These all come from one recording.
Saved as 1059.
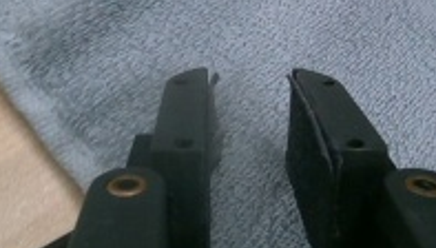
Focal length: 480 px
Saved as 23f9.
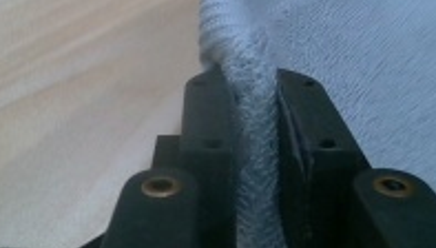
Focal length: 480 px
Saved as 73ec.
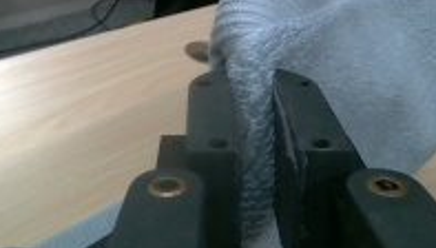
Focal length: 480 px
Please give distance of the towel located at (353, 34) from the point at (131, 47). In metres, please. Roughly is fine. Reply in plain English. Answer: The vector from the towel located at (353, 34) to the point at (131, 47) has a length of 0.38 m.
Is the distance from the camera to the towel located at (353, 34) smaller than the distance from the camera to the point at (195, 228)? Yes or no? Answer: no
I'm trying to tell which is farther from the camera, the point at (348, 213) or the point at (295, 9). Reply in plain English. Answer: Between the point at (348, 213) and the point at (295, 9), the greater distance from the camera belongs to the point at (295, 9).
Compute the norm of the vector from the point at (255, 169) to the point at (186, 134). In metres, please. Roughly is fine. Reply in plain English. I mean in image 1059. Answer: The estimated distance from the point at (186, 134) to the point at (255, 169) is 0.03 m.
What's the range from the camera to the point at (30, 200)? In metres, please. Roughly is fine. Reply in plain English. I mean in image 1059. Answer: The camera is separated from the point at (30, 200) by 0.09 m.
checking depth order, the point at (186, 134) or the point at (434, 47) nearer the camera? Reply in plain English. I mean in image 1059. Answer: Depth-wise, of the point at (186, 134) and the point at (434, 47), the nearer is the point at (186, 134).
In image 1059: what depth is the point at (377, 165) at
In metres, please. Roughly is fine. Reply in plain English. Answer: The depth at the point at (377, 165) is 0.07 m.
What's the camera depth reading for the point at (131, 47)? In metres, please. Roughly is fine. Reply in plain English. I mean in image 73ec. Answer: The camera is separated from the point at (131, 47) by 0.52 m.
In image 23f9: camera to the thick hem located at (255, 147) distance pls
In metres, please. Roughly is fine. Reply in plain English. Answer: The thick hem located at (255, 147) is at a depth of 0.10 m.
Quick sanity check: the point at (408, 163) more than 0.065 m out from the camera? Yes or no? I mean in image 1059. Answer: yes
